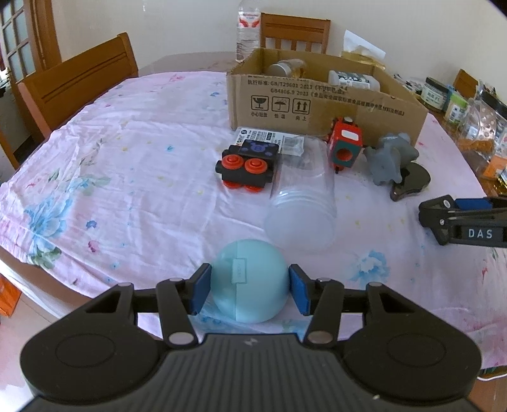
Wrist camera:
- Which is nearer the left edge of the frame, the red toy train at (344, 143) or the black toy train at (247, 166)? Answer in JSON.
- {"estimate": "the black toy train"}
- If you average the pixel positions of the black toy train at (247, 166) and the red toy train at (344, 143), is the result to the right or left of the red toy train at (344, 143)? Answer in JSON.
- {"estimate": "left"}
